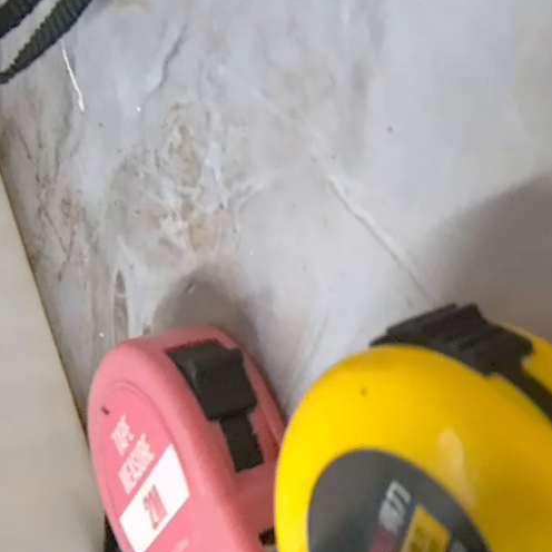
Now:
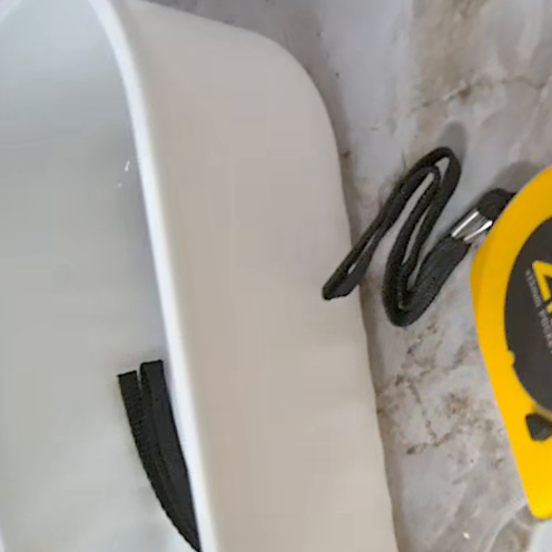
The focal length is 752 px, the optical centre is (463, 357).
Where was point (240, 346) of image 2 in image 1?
out of view
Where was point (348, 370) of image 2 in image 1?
out of view
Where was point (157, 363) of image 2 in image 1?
out of view
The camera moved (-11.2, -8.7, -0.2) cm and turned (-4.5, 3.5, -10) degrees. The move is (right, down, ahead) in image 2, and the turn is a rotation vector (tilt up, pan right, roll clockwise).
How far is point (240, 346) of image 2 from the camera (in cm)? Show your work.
Match in image 1: out of view, so can't triangulate
Depth by eye ≈ 17.9 cm
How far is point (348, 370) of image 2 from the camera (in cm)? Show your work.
Match in image 1: out of view, so can't triangulate
Depth by eye ≈ 20.9 cm
